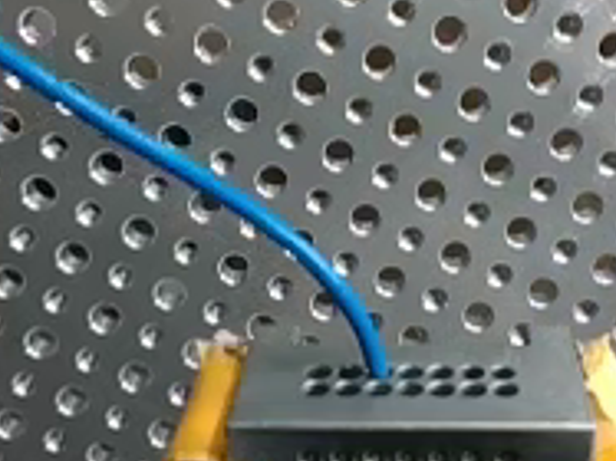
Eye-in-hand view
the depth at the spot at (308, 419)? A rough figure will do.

0.11 m.

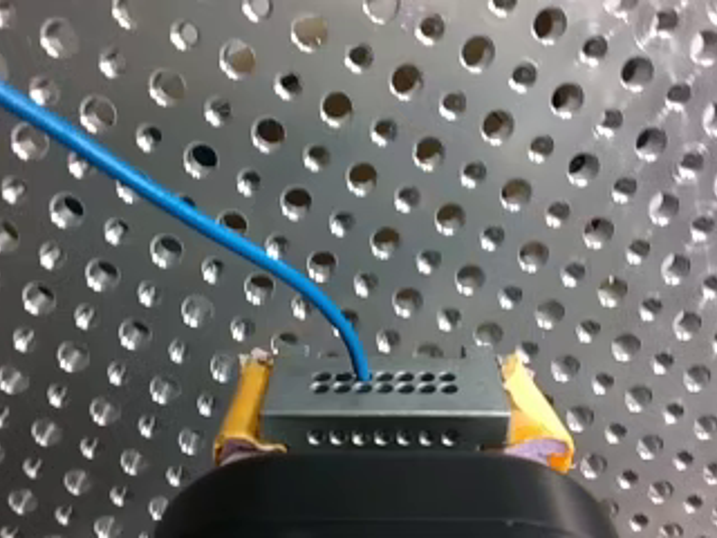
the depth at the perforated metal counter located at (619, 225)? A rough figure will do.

0.20 m.

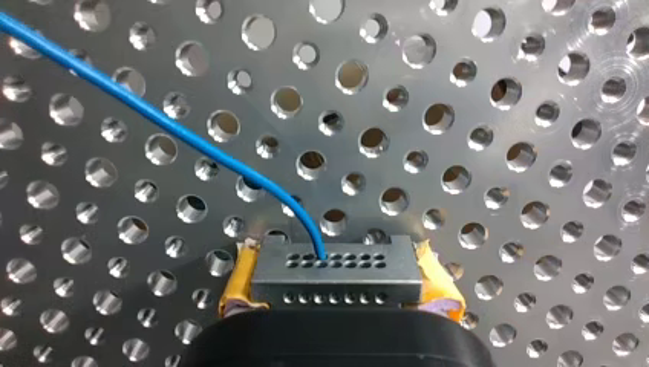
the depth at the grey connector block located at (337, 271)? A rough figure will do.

0.12 m.

